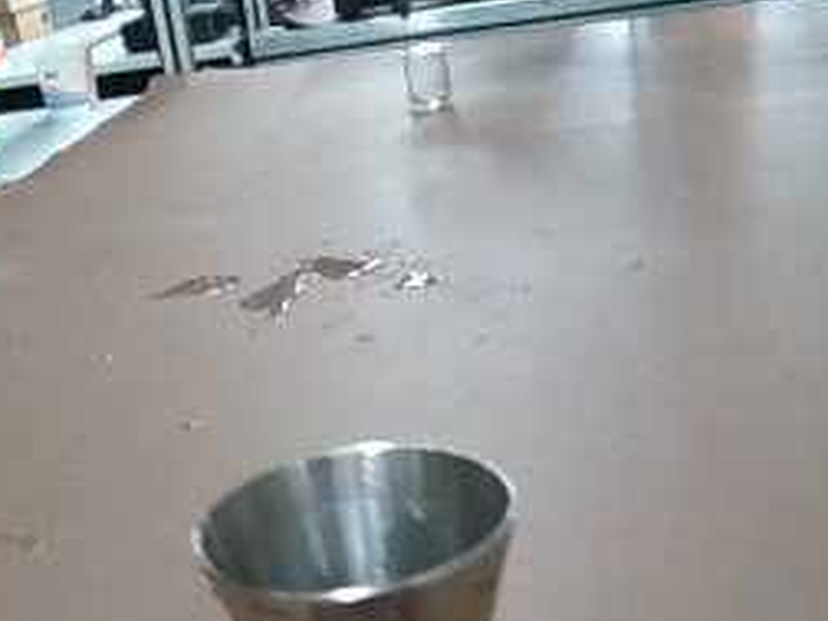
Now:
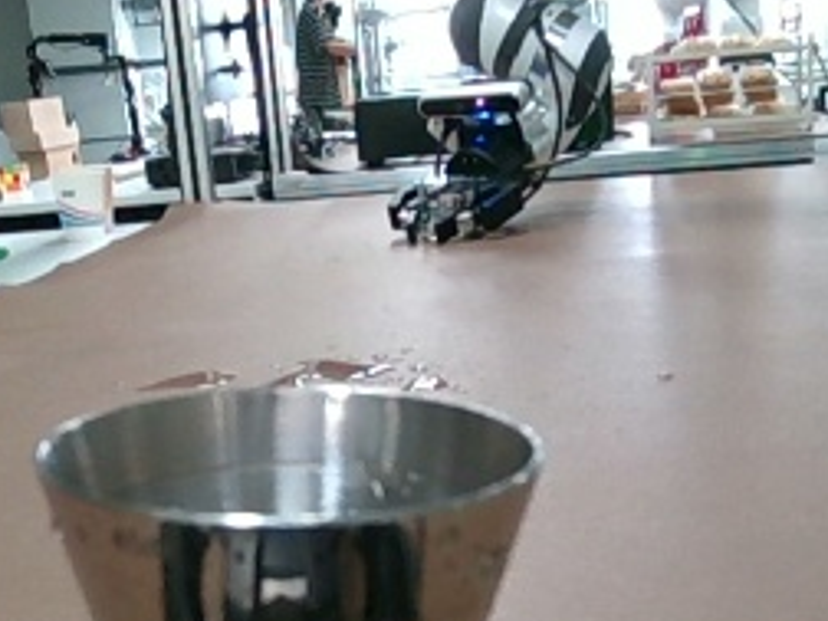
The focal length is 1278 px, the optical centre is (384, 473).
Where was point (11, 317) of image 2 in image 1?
[18, 219]
